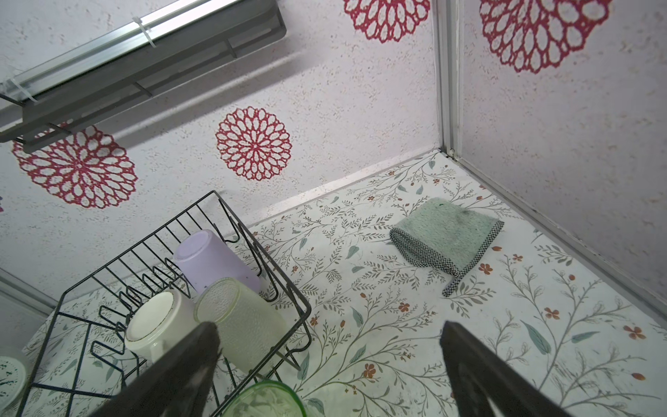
Query: Should someone behind the camera, looking the same way, grab the green cloth at pixel (447, 235) with their right or left hand to avoid reaching across their body?
Result: Right
Query: If the goal is to get the white mug farther from the photo's vertical midline, should I tap its right or left side?
Result: Right
Query: Trimming one side off the image so that the white mug is cut out, which side goes, the right or left?
Result: Left
